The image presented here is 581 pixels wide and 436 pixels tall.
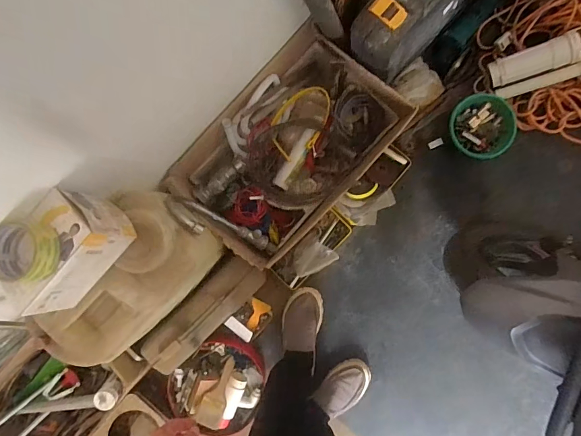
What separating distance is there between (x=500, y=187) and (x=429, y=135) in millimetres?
272

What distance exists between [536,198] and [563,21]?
18.11 inches

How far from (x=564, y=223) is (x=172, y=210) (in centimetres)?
106.8

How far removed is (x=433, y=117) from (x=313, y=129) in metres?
0.36

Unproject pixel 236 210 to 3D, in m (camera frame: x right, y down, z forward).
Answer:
(-0.138, -0.018, 0.966)

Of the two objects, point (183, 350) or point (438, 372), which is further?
point (438, 372)

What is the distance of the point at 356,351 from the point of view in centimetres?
107.7

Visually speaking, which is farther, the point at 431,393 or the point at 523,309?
the point at 431,393

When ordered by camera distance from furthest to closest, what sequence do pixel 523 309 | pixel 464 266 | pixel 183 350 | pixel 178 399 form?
pixel 178 399 > pixel 183 350 > pixel 464 266 > pixel 523 309

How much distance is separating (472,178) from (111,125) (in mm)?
984

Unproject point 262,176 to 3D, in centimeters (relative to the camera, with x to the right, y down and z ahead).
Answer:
(-7.4, -11.0, 100.4)

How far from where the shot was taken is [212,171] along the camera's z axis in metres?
1.04

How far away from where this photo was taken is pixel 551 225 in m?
1.09

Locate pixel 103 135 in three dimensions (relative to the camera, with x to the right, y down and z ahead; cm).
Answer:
(-38.4, -16.8, 77.8)

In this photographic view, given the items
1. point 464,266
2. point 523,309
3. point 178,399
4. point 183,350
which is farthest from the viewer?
point 178,399

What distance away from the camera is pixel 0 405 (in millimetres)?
981

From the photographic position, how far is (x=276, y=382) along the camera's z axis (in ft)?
2.90

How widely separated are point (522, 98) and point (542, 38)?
152 mm

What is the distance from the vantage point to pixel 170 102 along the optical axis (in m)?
0.86

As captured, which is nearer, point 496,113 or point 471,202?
point 496,113

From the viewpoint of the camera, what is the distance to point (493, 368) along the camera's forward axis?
3.503 feet

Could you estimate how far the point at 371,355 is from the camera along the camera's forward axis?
3.535 ft

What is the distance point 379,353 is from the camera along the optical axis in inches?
42.40
